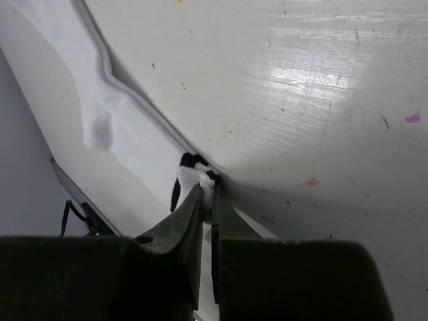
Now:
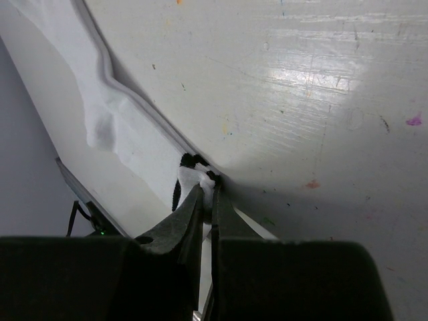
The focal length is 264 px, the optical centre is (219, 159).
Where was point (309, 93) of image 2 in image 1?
[310, 91]
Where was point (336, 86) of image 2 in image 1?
[337, 84]
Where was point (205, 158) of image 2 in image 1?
[205, 157]
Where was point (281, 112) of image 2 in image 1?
[282, 110]
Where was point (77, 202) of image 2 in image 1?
[70, 202]
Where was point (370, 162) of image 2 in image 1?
[369, 159]
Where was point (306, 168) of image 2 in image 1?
[306, 165]
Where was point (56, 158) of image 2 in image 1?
[50, 159]
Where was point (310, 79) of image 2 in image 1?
[311, 77]
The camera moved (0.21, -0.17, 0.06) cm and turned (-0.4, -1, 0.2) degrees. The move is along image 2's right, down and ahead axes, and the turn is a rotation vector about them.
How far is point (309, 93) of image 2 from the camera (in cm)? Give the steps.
Match in image 1: (310, 91)
Lens distortion: small
Corrected for the turn = (310, 91) rotated by (0.4, 1, -0.2) degrees = (315, 88)
Shift in x = 315 - 309 = 6 px, too small to triangulate
Depth ≈ 8.5 cm
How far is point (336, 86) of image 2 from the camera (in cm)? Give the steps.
Match in image 1: (337, 84)
Lens distortion: small
Corrected for the turn = (337, 84) rotated by (0.4, 1, -0.2) degrees = (343, 81)
Shift in x = 343 - 336 = 7 px, too small to triangulate
Depth ≈ 7.8 cm
